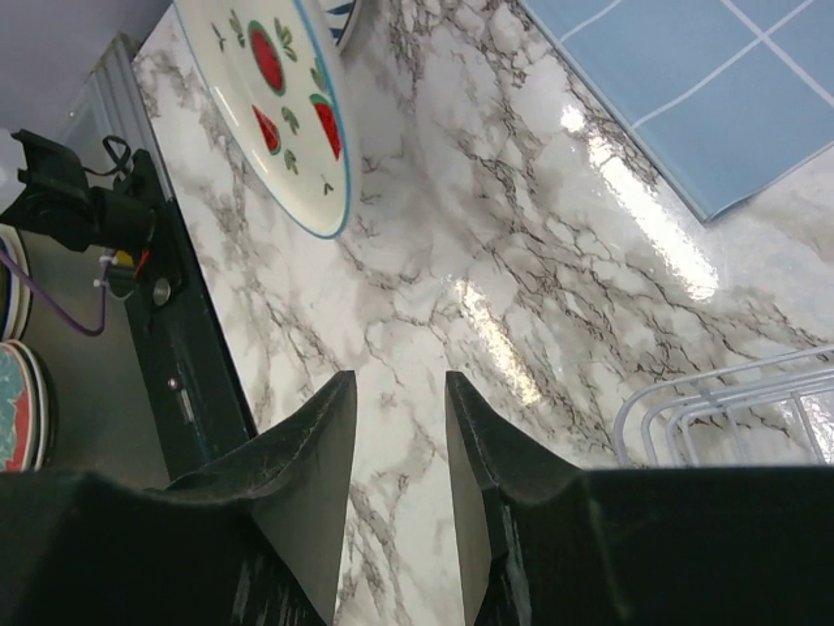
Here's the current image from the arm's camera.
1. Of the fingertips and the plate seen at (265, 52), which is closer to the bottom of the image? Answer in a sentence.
The fingertips are nearer the bottom of the image than the plate seen at (265, 52).
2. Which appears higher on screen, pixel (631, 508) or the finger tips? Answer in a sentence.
In the photo, the finger tips appear higher than pixel (631, 508).
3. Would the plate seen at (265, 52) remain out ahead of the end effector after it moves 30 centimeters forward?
no
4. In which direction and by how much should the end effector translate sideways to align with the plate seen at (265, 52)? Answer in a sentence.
The horizontal offset in the image from the tool tip to the plate seen at (265, 52) is 7.7 centimeters left.
